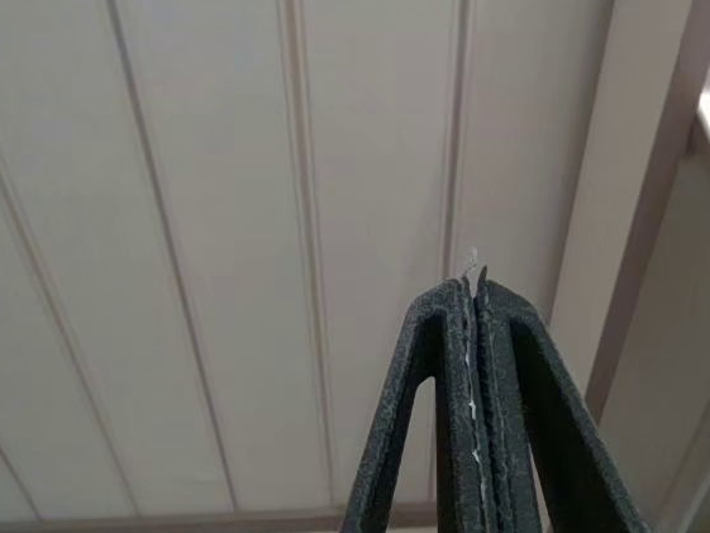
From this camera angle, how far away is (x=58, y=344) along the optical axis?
0.824 meters

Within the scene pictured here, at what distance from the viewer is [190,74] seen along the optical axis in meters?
0.636

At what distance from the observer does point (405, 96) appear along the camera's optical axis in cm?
64.7

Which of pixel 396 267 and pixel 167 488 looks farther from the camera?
pixel 167 488

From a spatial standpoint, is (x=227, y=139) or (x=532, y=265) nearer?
(x=227, y=139)

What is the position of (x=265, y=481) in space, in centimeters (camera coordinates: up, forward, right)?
(-26.2, 98.9, -10.6)

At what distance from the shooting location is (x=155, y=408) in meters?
0.893

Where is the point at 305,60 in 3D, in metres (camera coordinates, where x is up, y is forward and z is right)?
(0.150, 0.628, -0.034)

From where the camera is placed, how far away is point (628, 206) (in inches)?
20.71

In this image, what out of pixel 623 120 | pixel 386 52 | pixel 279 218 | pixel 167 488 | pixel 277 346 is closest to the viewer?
pixel 623 120

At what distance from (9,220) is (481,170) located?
1.319 ft

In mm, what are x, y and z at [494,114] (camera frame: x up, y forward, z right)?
(117, 653, 111)

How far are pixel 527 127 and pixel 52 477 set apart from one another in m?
0.686

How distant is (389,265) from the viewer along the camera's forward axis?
29.83 inches

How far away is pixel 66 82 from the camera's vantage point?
639mm

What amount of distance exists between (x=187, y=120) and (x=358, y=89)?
0.445 feet

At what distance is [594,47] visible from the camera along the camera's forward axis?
61.3cm

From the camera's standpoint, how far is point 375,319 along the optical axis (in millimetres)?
805

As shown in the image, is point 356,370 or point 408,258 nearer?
point 408,258

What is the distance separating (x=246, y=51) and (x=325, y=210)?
0.507 ft

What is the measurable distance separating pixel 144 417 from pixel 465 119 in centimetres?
48.7

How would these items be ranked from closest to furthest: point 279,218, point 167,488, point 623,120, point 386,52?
point 623,120 < point 386,52 < point 279,218 < point 167,488
